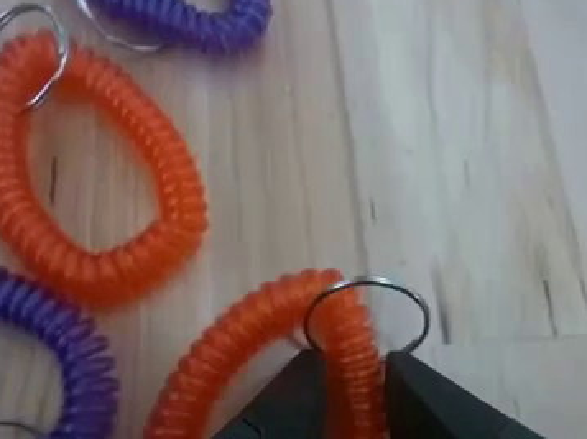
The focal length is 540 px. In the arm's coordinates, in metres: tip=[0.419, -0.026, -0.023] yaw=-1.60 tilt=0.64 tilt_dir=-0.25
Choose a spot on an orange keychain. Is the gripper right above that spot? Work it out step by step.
Orange keychain: at (354, 393)
Spot straight below the gripper: (353, 369)
Offset right in the image ≈ -0.002 m
Offset up in the image ≈ -0.005 m
Image right, in the arm's axes = (cos(yaw), sin(yaw)) = (cos(-1.60), sin(-1.60)) = (-0.029, -1.000)
Image up, in the arm's axes = (-sin(yaw), cos(yaw)) = (1.000, -0.029)
Move = offset right · image right + offset up · image up = -0.002 · (-0.029, -1.000) + (-0.005) · (1.000, -0.029) = (-0.005, 0.002) m
Goal = tip + move = (0.419, -0.026) + (-0.005, 0.002) = (0.414, -0.024) m
Length of the move = √((-0.005)² + 0.002²) = 0.005 m
Lined up (within 0.02 m)? 0.005 < 0.02, so yes
